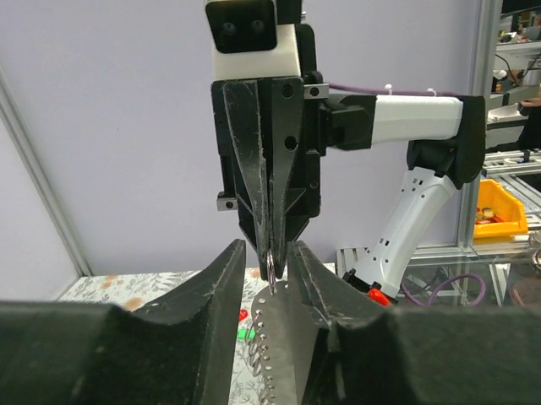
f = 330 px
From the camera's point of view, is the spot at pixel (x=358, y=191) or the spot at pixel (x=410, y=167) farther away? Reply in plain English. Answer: That's the spot at pixel (x=358, y=191).
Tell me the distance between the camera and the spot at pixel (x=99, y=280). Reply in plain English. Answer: Estimated at 89.3 centimeters.
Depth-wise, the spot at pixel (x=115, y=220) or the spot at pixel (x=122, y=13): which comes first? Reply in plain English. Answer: the spot at pixel (x=122, y=13)
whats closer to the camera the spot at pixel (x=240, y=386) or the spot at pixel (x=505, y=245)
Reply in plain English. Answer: The spot at pixel (x=240, y=386), I think.
